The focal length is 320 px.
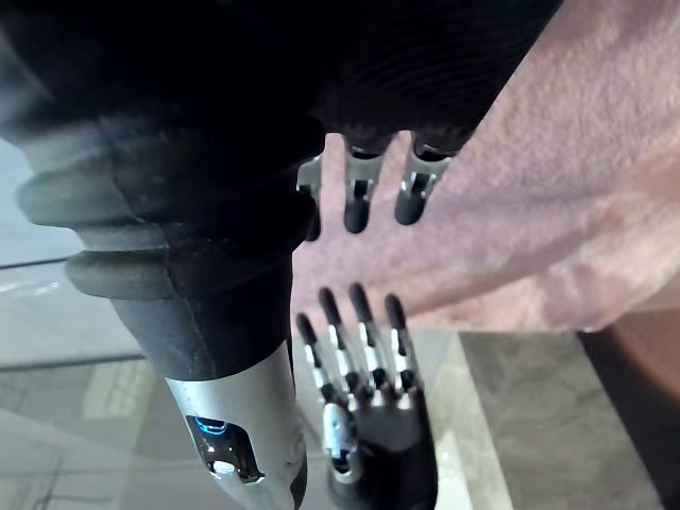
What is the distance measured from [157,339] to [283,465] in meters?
0.052

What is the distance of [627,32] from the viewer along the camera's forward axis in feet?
0.565

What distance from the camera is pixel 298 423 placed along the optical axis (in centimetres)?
9.0

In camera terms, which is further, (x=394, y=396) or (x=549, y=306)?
(x=549, y=306)

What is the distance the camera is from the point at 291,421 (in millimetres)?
86

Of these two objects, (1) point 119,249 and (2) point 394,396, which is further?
(2) point 394,396

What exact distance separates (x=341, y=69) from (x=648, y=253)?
1.366 feet

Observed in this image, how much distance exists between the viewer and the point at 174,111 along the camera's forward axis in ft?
0.139

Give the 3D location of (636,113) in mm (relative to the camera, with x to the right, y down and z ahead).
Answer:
(200, -102, 207)

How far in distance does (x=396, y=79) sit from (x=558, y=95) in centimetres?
19.6

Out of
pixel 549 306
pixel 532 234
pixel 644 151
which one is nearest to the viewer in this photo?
pixel 644 151

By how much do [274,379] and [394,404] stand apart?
203 millimetres

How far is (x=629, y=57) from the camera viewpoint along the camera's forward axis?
18.3cm

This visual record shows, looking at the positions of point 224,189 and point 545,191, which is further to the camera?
point 545,191

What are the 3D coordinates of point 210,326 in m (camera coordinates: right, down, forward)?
(-0.023, 0.011, 0.062)

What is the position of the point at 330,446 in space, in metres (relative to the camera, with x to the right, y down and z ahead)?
(-0.001, 0.120, 0.216)

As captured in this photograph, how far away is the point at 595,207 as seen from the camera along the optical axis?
0.285 metres

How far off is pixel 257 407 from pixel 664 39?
0.278 metres

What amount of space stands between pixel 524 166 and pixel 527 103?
46mm

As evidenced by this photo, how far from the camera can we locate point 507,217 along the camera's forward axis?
282 millimetres

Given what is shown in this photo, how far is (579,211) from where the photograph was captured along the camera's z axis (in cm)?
28.6

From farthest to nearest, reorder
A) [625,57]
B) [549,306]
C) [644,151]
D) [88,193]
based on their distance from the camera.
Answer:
[549,306] > [644,151] > [625,57] > [88,193]

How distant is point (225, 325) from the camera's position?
0.207 feet
